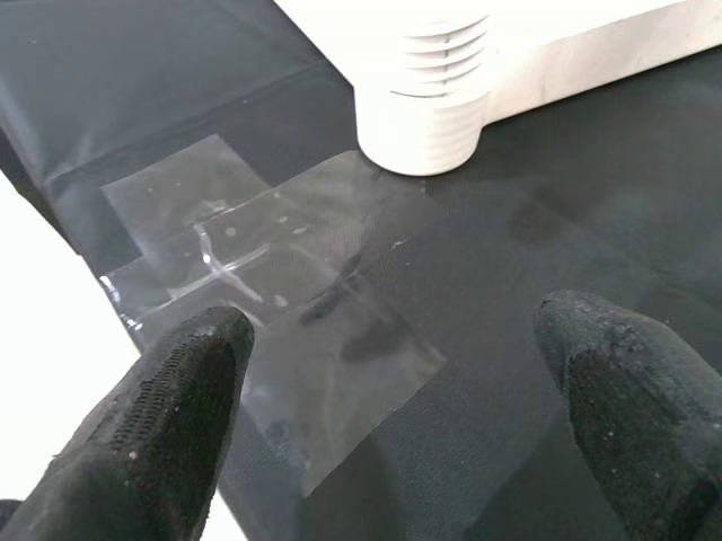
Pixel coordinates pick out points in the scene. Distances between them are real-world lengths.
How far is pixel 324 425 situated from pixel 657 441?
0.123 metres

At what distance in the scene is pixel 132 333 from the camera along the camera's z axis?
0.195m

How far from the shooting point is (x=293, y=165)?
24.9 centimetres

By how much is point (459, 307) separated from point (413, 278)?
0.078 feet

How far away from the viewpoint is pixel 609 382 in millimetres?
73

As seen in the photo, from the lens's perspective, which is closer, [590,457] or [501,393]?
[590,457]

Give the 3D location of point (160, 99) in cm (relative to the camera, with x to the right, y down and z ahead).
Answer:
(-13.0, -10.9, 29.0)

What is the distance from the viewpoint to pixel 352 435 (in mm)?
165

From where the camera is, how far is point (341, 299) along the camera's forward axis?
0.199m

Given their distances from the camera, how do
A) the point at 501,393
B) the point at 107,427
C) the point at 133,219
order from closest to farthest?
the point at 107,427 → the point at 501,393 → the point at 133,219

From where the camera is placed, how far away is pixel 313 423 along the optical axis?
0.169 m

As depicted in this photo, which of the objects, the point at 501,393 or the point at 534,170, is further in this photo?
the point at 534,170

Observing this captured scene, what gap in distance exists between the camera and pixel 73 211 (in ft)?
0.786

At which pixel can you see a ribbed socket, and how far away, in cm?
(429, 102), 19.7 cm

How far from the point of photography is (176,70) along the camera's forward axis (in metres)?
0.309

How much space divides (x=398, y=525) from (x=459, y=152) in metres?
0.168

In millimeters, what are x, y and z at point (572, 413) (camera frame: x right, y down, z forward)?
(40, 27, 87)
